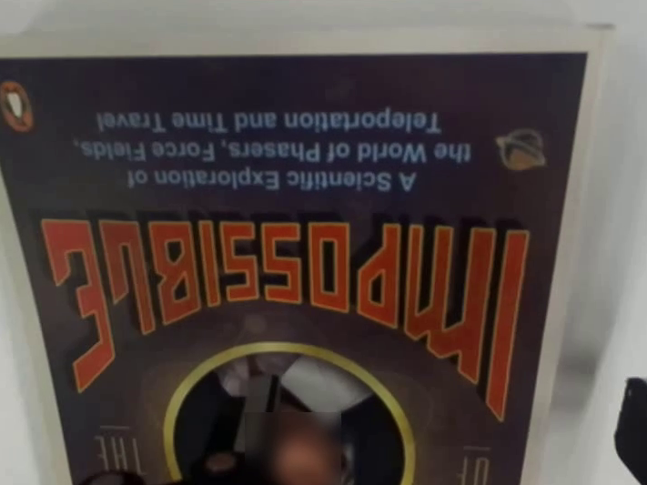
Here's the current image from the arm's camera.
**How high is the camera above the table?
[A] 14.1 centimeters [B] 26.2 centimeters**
[A]

